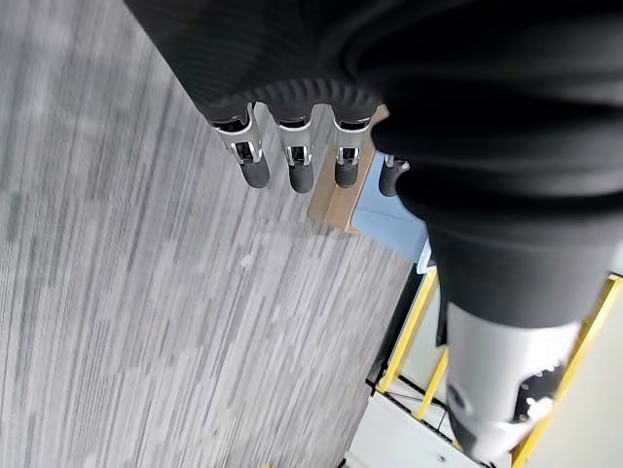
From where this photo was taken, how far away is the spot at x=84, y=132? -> 16.9 in
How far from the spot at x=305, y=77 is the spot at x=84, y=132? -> 19.5 in
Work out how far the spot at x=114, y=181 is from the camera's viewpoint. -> 19.0 in
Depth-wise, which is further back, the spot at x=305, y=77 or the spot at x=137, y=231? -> the spot at x=137, y=231
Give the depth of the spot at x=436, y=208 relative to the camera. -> 2.4 in
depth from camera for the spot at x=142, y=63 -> 17.5 in
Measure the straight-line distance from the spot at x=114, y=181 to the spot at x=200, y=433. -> 30.8 in
